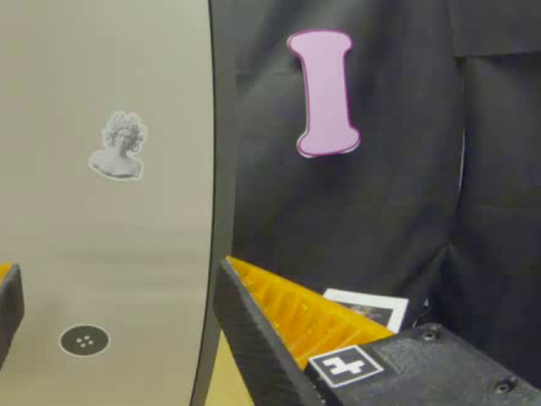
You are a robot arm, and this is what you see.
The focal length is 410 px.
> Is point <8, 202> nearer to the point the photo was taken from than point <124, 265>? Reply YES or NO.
YES
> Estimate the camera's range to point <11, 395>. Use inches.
9.4
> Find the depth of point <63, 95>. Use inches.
7.1
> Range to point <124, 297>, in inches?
9.3
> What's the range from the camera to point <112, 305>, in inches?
9.3
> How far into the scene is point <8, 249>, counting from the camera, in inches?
7.7
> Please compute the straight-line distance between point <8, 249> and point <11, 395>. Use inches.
6.1
